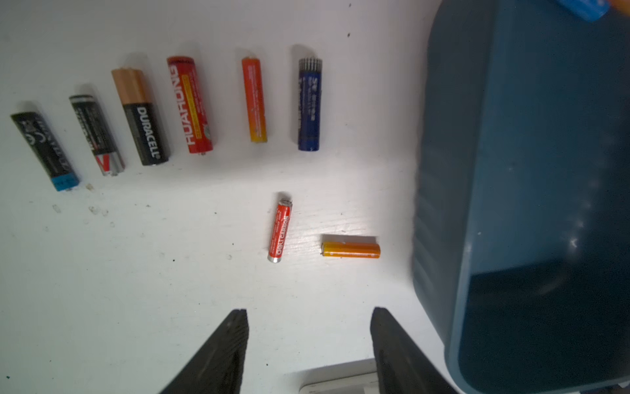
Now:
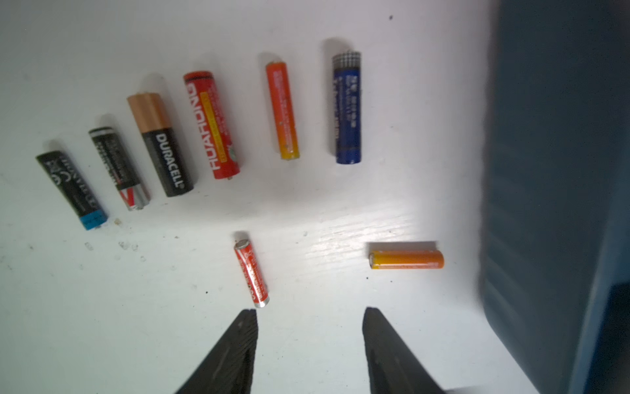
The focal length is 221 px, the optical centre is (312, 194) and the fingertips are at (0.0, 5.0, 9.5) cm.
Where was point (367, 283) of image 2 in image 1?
[321, 259]
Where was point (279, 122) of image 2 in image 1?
[250, 109]
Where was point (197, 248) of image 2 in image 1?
[167, 218]
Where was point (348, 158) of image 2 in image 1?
[308, 146]
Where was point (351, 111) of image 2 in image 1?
[311, 107]
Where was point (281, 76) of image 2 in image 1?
[255, 70]
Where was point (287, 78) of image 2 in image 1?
[260, 72]
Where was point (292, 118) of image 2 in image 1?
[262, 107]
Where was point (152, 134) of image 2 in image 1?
[133, 106]
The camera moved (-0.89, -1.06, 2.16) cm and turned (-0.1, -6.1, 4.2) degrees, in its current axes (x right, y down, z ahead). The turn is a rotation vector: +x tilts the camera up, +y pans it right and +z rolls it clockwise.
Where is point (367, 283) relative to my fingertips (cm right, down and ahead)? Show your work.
Same point in image 1: (321, 259)
Lens distortion: small
With the camera's turn undone = (321, 259) rotated by (0.1, 6.1, -4.2) degrees = (350, 258)
Parallax in y = 258 - 283 = -25 px
Pixels from centre = 258 - 194 = 64 px
Depth = (focal length * move down - pixels from centre * move ahead) / parallax = (221 * (-1.06) - 64 * 2.16) / (-25) = (-234.26 - 138.24) / (-25) = -372.5 / (-25) = 14.9 cm
Right of the camera: about 3.7 cm
Down from the camera: about 5.6 cm
Offset = (right, down, depth) - fingertips = (3.7, 5.6, 14.9) - (0.0, 5.0, 9.5) = (3.7, 0.6, 5.4) cm
If I closed now, would that point be between the fingertips? no
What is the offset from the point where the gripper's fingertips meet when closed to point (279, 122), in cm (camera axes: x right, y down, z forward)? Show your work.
Same point in image 1: (250, 109)
Lens distortion: small
With the camera's turn undone = (250, 109) rotated by (0.1, 6.1, -4.2) degrees = (269, 114)
Parallax in x = 269 - 279 = -10 px
Pixels from centre = 269 - 312 = -43 px
Depth = (focal length * move right - pixels from centre * move ahead) / parallax = (221 * (-0.89) - (-43) * 2.16) / (-10) = (-196.69 - (-92.88)) / (-10) = -103.81 / (-10) = 10.4 cm
Right of the camera: about -1.6 cm
Down from the camera: about -3.2 cm
Offset = (right, down, depth) - fingertips = (-1.6, -3.2, 10.4) - (0.0, 5.0, 9.5) = (-1.6, -8.2, 0.9) cm
If I closed now, would that point be between the fingertips? no
